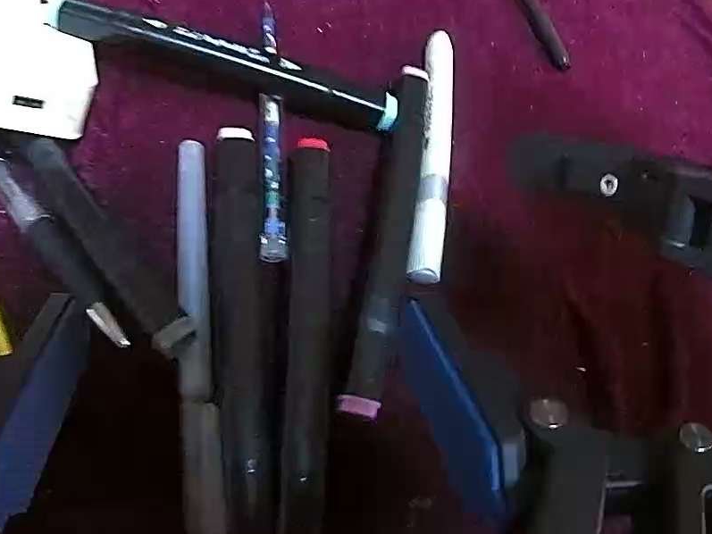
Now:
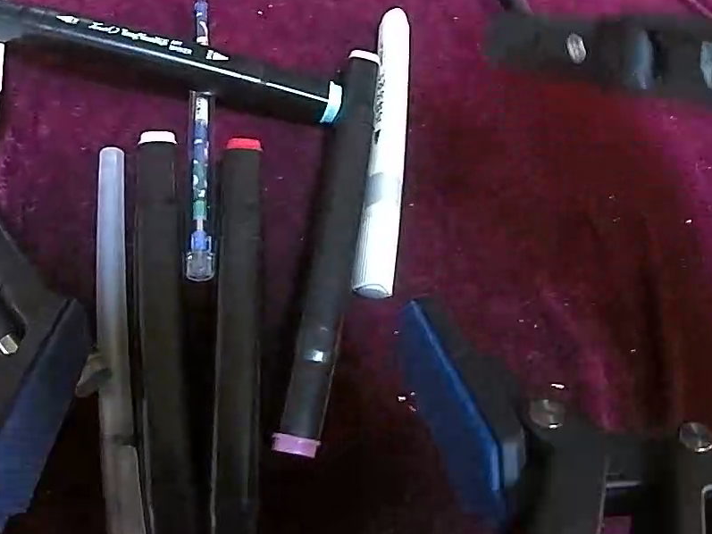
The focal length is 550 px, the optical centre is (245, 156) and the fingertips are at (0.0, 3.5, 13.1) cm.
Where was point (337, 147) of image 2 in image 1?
[392, 151]
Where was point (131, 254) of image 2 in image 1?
[211, 236]
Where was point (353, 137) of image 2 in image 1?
[406, 142]
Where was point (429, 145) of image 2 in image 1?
[472, 152]
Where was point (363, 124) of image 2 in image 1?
[415, 132]
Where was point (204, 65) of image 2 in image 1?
[277, 72]
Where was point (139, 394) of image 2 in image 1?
[217, 359]
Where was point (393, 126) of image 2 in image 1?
[441, 134]
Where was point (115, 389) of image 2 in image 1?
[195, 354]
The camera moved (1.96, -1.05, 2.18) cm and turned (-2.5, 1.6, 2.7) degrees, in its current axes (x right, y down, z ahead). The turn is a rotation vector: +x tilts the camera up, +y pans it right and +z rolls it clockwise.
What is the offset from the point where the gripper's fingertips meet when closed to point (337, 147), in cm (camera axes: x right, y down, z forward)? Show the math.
Same point in image 1: (392, 151)
Lens distortion: too large to triangulate
Depth ≈ 18.6 cm
Right of the camera = (x - centre x) * depth / focal length = (337 - 245) * 18.6 / 550 = 3.1 cm
Down from the camera = (y - centre y) * depth / focal length = (147 - 156) * 18.6 / 550 = -0.3 cm
From the fingertips = (right, down, depth) - fingertips = (3.1, -0.3, 18.6) - (0.0, 3.5, 13.1) = (3.1, -3.8, 5.5) cm
If I closed now, would that point be between the fingertips? no
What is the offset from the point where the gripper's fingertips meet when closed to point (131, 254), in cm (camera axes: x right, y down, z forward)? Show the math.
Same point in image 1: (211, 236)
Lens distortion: small
With the camera's turn undone = (211, 236) rotated by (2.5, -1.6, -2.7) degrees = (199, 214)
Shift in x = 199 - 131 = 68 px
Pixels from centre = 199 - 245 = -46 px
Depth = (focal length * move right - pixels from centre * move ahead) / shift = (550 * 1.96 - (-46) * 2.18) / 68 = (1078 - (-100.28)) / 68 = 1178.28 / 68 = 17.3 cm
Right of the camera = (x - centre x) * depth / focal length = (131 - 245) * 17.3 / 550 = -3.6 cm
Down from the camera = (y - centre y) * depth / focal length = (254 - 156) * 17.3 / 550 = 3.1 cm
From the fingertips = (right, down, depth) - fingertips = (-3.6, 3.1, 17.3) - (0.0, 3.5, 13.1) = (-3.6, -0.4, 4.2) cm
If I closed now, would that point be between the fingertips? no
